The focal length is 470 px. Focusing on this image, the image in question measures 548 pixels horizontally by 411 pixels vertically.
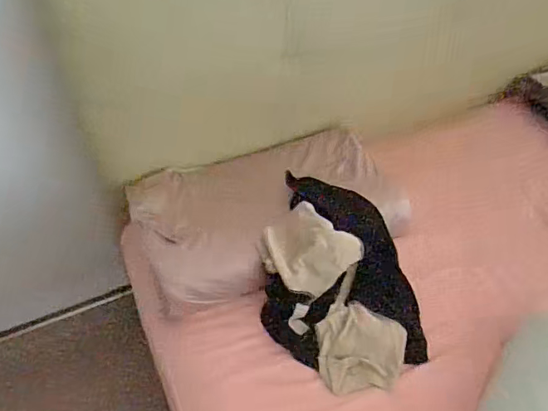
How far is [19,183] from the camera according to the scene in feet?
3.65

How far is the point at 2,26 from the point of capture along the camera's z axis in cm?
101.1

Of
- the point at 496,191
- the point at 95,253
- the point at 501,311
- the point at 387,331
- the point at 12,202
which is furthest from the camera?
the point at 496,191

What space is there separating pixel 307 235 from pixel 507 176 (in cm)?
74.1

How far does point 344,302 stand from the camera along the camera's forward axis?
3.064ft

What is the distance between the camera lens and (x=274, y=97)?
4.652ft

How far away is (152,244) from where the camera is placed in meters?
0.92

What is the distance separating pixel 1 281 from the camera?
1088 mm

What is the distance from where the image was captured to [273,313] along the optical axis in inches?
36.74

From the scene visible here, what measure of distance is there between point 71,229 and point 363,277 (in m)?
0.73

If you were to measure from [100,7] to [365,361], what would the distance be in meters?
0.99

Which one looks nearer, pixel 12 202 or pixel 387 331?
pixel 387 331

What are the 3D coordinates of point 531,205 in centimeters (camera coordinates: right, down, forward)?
(68.6, -0.1, 125.1)

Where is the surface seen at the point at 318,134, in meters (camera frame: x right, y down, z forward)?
(0.111, -0.178, 1.179)

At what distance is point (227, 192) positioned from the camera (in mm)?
1046

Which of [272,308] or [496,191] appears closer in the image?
[272,308]

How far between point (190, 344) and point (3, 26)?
0.79 meters

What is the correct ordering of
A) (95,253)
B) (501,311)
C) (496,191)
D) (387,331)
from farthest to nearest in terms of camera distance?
(496,191)
(95,253)
(501,311)
(387,331)

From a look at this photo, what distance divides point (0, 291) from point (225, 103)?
0.75 meters

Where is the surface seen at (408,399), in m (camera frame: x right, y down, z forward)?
(0.247, 0.357, 0.862)

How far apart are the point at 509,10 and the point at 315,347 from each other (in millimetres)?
1640

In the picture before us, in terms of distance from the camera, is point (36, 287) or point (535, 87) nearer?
point (36, 287)

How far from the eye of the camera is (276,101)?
1430mm
